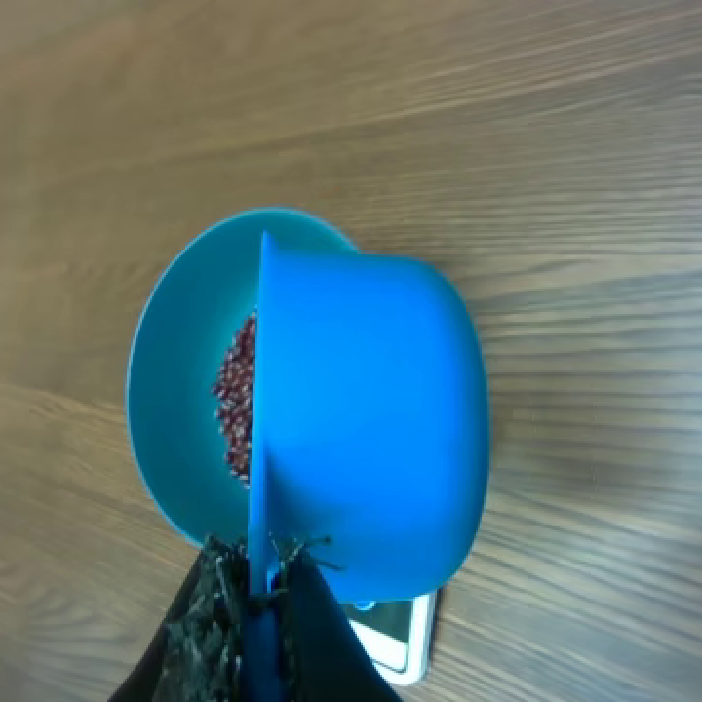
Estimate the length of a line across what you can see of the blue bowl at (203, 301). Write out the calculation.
True size ≈ 16.4 cm
Edge pixels: (161, 510), (275, 209)
Size in pixels = √((275 − 161)² + (510 − 209)²) = 322 px
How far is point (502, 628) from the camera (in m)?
0.310
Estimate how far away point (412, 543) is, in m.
0.102
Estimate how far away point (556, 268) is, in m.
0.321
